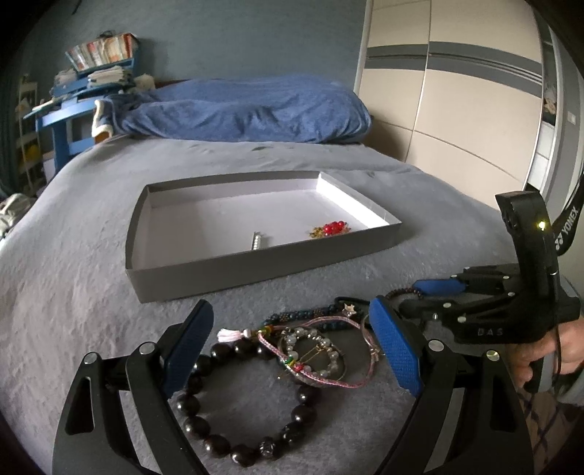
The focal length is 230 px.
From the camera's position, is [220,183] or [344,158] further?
[344,158]

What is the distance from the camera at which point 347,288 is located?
0.654 feet

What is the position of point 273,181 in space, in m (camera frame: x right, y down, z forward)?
(-0.030, -0.096, 0.352)

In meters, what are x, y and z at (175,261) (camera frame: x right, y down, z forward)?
(-0.113, 0.019, 0.196)

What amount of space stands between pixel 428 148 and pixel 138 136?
5.489 ft

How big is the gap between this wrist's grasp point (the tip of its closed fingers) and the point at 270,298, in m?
0.05

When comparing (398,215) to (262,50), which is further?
(262,50)

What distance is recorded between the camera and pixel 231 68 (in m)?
1.33

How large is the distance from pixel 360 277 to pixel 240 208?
7.25 inches

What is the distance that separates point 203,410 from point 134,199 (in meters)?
0.33

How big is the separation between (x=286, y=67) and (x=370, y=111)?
828mm

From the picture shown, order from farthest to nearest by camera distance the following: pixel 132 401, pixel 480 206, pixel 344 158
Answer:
pixel 344 158 > pixel 480 206 > pixel 132 401

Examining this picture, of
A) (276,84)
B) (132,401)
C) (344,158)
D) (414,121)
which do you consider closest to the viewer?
(132,401)

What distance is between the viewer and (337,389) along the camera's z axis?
0.12m

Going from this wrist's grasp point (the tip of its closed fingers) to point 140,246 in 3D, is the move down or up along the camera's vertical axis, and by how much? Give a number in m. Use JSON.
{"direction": "up", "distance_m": 0.029}

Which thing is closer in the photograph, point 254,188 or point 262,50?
point 254,188

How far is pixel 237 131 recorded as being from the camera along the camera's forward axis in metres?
0.90

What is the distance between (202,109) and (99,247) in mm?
909

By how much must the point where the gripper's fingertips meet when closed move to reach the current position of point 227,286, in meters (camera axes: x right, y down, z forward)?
(-0.053, 0.002, 0.045)

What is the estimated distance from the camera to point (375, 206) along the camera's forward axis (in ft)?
0.97

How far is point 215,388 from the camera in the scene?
0.358 feet

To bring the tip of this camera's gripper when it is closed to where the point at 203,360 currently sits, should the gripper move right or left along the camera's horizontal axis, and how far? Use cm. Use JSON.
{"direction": "left", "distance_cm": 5.4}

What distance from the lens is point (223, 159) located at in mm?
531

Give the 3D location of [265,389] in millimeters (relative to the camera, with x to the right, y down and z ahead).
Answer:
(-17, 90, 114)

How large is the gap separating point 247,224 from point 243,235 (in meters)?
0.02

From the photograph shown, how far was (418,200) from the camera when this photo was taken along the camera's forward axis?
1.513ft

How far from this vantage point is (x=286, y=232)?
0.27 m
